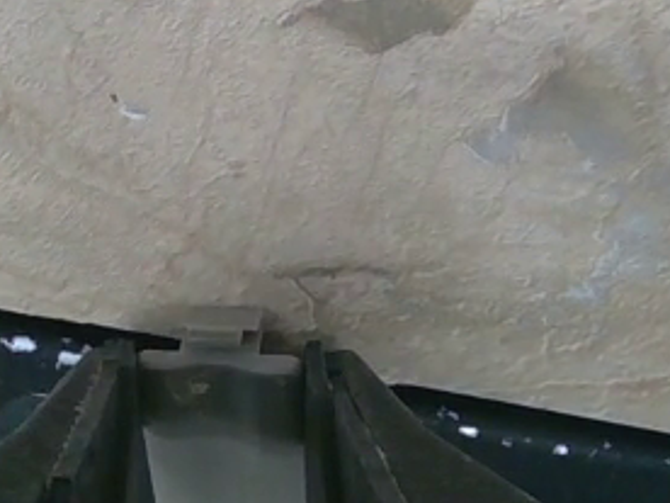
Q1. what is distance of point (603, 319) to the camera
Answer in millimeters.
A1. roughly 152 mm

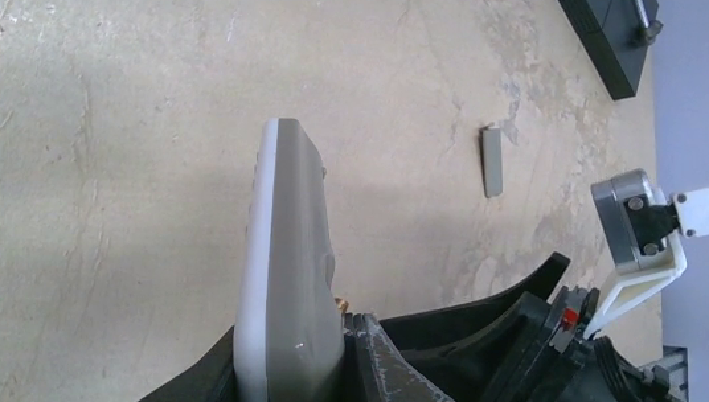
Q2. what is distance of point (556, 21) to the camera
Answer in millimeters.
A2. roughly 590 mm

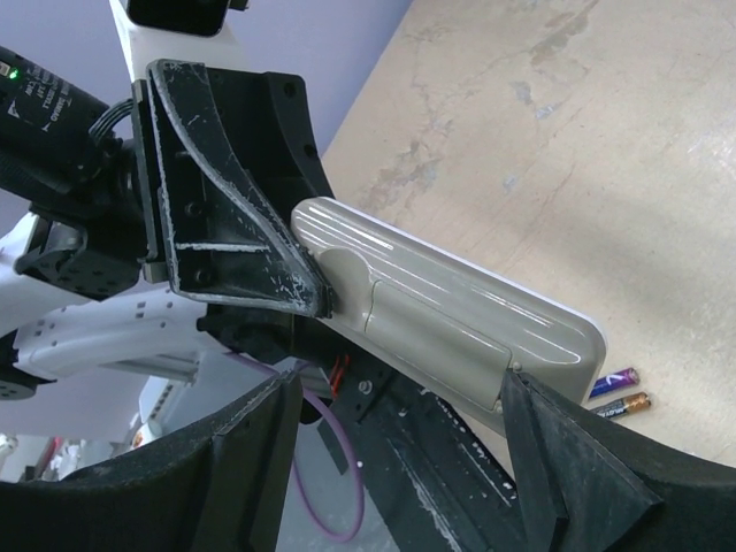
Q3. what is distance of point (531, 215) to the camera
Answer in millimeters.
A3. roughly 405 mm

